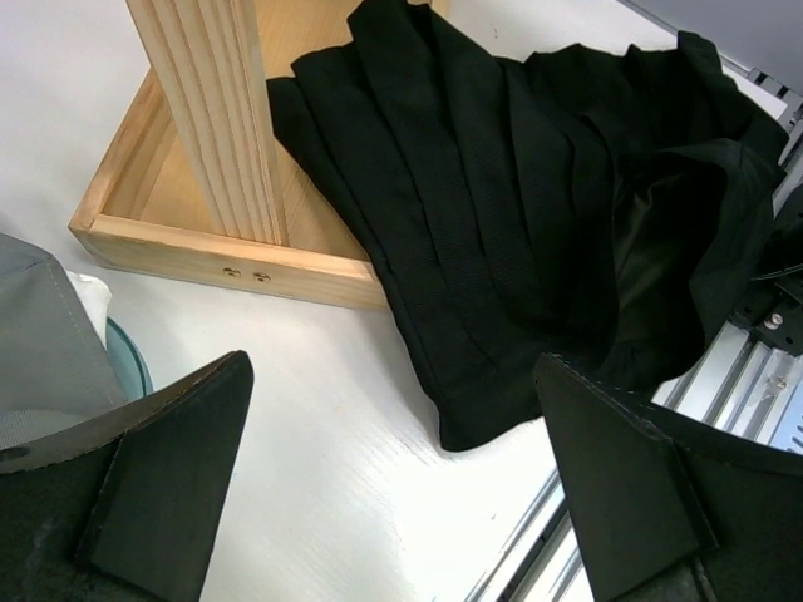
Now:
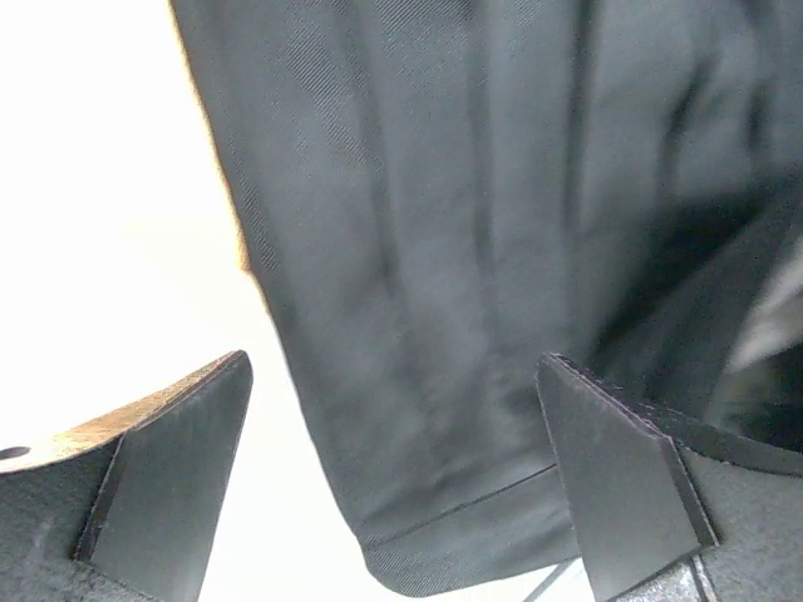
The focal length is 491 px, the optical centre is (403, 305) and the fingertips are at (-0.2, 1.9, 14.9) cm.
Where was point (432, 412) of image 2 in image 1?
[469, 330]
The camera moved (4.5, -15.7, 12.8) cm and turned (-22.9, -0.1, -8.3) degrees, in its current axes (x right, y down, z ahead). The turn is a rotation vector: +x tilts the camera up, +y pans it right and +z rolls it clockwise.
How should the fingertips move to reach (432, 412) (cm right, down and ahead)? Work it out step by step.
Same point in image 1: (469, 330)
Lens distortion: small
Without the rotation = (469, 330) rotated by (22.9, 0.1, 8.3) degrees = (484, 137)
Shift in y = 137 - 412 = -275 px
Pixels from centre = 137 - 305 = -168 px
Depth = (focal length * move down - pixels from centre * move ahead) / shift = (491 * (-15.7) - (-168) * 12.8) / (-275) = (-7708.7 - (-2150.4)) / (-275) = -5558.3 / (-275) = 20.2 cm
Right of the camera = (x - centre x) * depth / focal length = (432 - 403) * 20.2 / 491 = 1.2 cm
Down from the camera = (y - centre y) * depth / focal length = (412 - 305) * 20.2 / 491 = 4.4 cm
Offset = (right, down, depth) - fingertips = (1.2, 4.4, 20.2) - (-0.2, 1.9, 14.9) = (1.4, 2.5, 5.3) cm
Is that point where the fingertips would close? no
